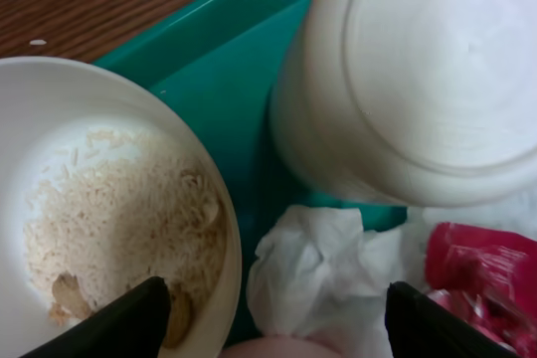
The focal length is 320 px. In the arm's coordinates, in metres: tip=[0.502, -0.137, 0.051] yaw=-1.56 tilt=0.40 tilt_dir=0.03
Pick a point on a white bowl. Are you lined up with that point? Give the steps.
White bowl: pixel (33, 98)
Where the gripper would land: (277, 257)
Gap right in the picture ≈ -0.082 m
Gap up in the picture ≈ 0.059 m
Picture right, in the arm's axes = (cos(yaw), sin(yaw)) = (cos(-1.56), sin(-1.56)) = (0.011, -1.000)
Picture up, in the arm's axes = (-sin(yaw), cos(yaw)) = (1.000, 0.011)
Move = gap right × picture right + gap up × picture up = -0.082 × (0.011, -1.000) + 0.059 × (1.000, 0.011) = (0.058, 0.083) m
New position = tip + move = (0.502, -0.137) + (0.058, 0.083) = (0.560, -0.054) m
Length of the move = √(0.058² + 0.083²) = 0.101 m
Lined up (within 0.02 m)? 0.101 ≥ 0.02, so no
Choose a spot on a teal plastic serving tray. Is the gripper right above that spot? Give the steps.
Teal plastic serving tray: pixel (205, 58)
Where the gripper would land: (277, 257)
Gap right in the picture ≈ -0.032 m
Gap up in the picture ≈ 0.083 m
Picture right, in the arm's axes = (cos(yaw), sin(yaw)) = (cos(-1.56), sin(-1.56)) = (0.011, -1.000)
Picture up, in the arm's axes = (-sin(yaw), cos(yaw)) = (1.000, 0.011)
Move = gap right × picture right + gap up × picture up = -0.032 × (0.011, -1.000) + 0.083 × (1.000, 0.011) = (0.083, 0.033) m
New position = tip + move = (0.502, -0.137) + (0.083, 0.033) = (0.585, -0.104) m
Length of the move = √(0.083² + 0.033²) = 0.089 m
Lined up (within 0.02 m)? 0.089 ≥ 0.02, so no
